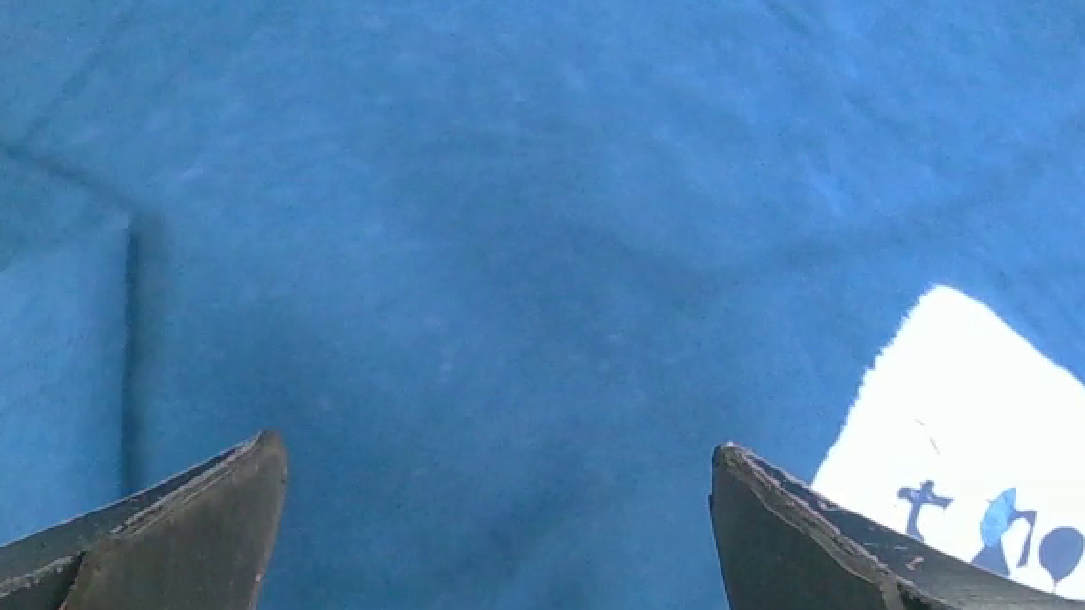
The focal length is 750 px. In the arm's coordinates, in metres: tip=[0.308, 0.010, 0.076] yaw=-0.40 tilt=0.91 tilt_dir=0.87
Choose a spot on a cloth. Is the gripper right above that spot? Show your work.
Cloth: at (519, 207)
Going straight down, the gripper lands at: (424, 428)
Gap right in the picture ≈ 0.026 m
Gap up in the picture ≈ 0.062 m
Picture right, in the arm's axes = (cos(yaw), sin(yaw)) = (cos(-0.40), sin(-0.40)) = (0.921, -0.389)
Picture up, in the arm's axes = (-sin(yaw), cos(yaw)) = (0.389, 0.921)
Move = gap right × picture right + gap up × picture up = 0.026 × (0.921, -0.389) + 0.062 × (0.389, 0.921) = (0.048, 0.047) m
Goal = tip + move = (0.308, 0.010) + (0.048, 0.047) = (0.356, 0.057) m
Length of the move = √(0.048² + 0.047²) = 0.067 m
Lined up (within 0.02 m)? 0.067 ≥ 0.02, so no
